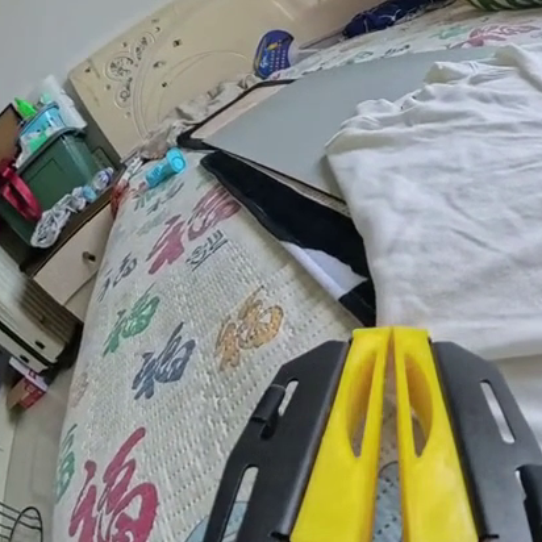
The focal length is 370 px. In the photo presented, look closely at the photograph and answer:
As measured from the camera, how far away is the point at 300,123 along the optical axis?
0.803 m

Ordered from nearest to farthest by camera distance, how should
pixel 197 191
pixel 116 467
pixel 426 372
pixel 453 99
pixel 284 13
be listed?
pixel 426 372 → pixel 116 467 → pixel 453 99 → pixel 197 191 → pixel 284 13

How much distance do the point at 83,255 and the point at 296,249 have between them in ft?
5.769

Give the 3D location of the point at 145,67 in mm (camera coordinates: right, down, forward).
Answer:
(-827, -1220, 2094)

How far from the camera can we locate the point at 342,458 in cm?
7.2

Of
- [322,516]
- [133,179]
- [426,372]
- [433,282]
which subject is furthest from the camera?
[133,179]

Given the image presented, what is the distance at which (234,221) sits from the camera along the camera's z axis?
1.905 feet

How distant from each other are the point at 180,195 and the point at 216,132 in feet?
1.884

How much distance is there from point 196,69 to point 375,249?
90.66 inches

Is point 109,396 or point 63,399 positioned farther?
point 63,399

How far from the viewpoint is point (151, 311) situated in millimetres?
541

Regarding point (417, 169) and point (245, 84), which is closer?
point (417, 169)

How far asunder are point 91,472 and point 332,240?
356 millimetres

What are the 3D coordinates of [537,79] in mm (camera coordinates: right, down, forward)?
(335, -281, 380)

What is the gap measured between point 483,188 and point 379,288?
5.08 inches

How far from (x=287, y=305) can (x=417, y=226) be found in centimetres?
13.9

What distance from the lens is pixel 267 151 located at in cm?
74.3

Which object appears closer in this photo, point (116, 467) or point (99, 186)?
point (116, 467)

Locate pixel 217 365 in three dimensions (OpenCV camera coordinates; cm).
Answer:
(-5.3, 8.6, 34.7)

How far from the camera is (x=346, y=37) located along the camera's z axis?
208.4cm

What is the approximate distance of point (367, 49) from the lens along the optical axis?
4.370ft

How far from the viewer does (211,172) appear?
35.73 inches

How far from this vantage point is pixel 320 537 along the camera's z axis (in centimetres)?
5.7
